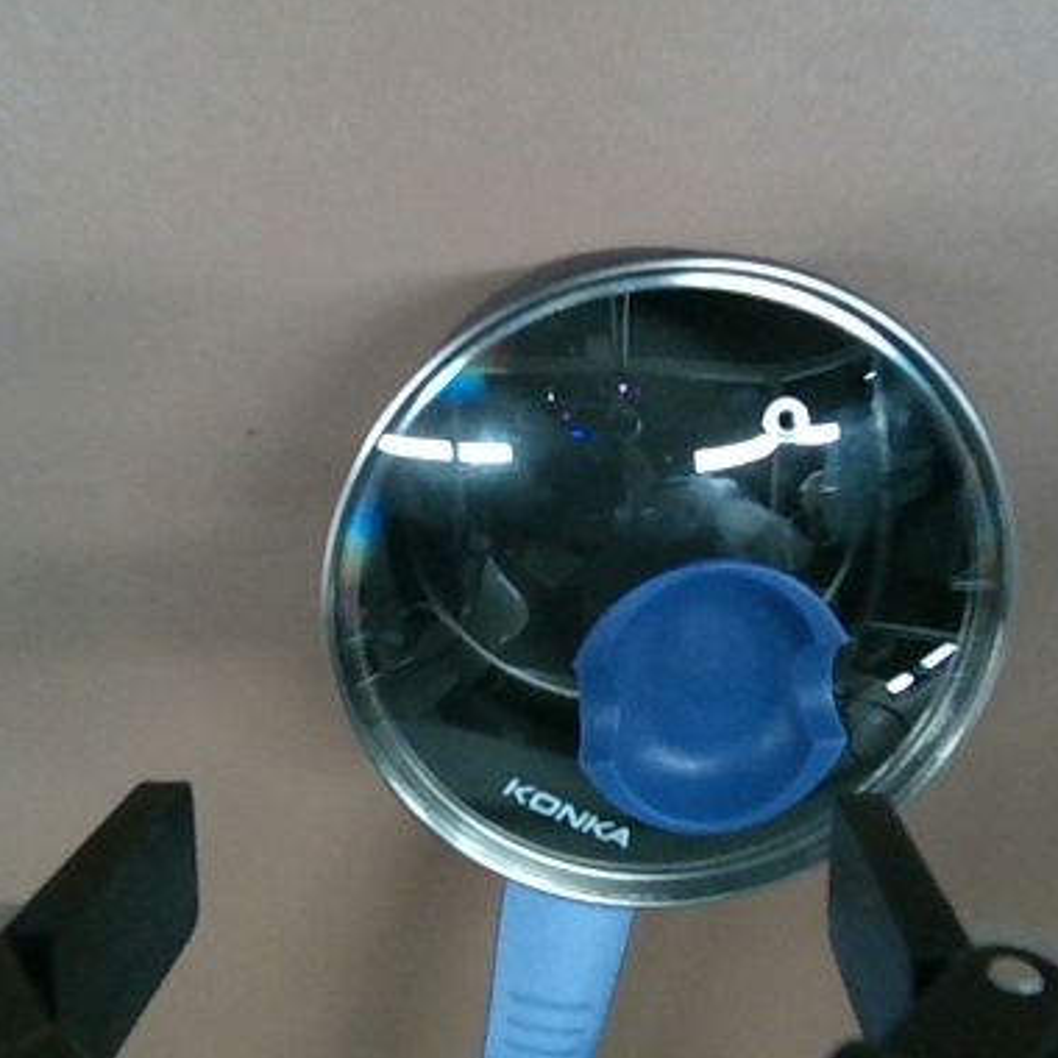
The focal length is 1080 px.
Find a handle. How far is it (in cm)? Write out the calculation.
Pixel: (549, 1003)
Edges: (491, 991), (611, 1013)
Size in pixels = sqrt((611 - 491)^2 + (1013 - 991)^2) = 122 px
Physical size: about 3.4 cm
Depth = focal length * physical size / size in pixels = 1080 * 3.4 / 122 = 30.1 cm
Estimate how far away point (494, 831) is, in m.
0.280
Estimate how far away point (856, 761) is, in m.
0.291
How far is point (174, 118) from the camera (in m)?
0.306
